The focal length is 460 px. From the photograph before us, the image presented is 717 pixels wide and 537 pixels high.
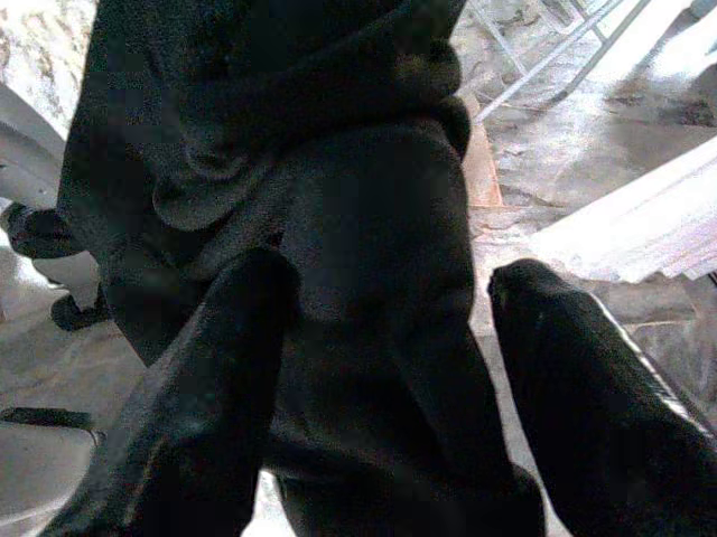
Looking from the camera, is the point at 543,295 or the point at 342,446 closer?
the point at 543,295

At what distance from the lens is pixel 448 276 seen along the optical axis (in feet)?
0.273

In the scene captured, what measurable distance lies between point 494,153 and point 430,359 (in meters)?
0.976

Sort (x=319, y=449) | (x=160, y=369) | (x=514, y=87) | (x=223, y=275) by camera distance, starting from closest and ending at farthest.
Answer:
(x=160, y=369) → (x=223, y=275) → (x=319, y=449) → (x=514, y=87)

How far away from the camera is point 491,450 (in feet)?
0.271

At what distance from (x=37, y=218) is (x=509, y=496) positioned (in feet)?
1.590

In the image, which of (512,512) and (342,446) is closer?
(512,512)

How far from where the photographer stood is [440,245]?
0.083 metres

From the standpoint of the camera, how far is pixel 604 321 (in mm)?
68

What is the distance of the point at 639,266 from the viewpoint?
855 mm

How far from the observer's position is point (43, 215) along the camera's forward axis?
16.53 inches

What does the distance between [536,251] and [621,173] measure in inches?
12.29

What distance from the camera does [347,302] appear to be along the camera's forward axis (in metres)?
0.087

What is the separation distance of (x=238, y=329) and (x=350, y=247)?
2.7 cm

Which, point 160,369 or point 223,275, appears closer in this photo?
point 160,369

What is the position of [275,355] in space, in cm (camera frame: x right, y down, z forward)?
(-1.6, 1.6, 8.1)

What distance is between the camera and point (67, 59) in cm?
84.5

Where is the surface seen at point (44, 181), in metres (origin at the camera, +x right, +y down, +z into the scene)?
(-0.286, -0.074, 0.397)

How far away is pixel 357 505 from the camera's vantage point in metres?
0.108

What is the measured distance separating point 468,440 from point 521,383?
14 millimetres

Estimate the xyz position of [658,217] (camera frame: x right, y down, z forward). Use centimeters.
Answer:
(47.8, -7.6, 72.3)

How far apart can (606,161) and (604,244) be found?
326 mm

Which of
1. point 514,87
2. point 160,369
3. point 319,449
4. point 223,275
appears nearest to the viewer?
point 160,369
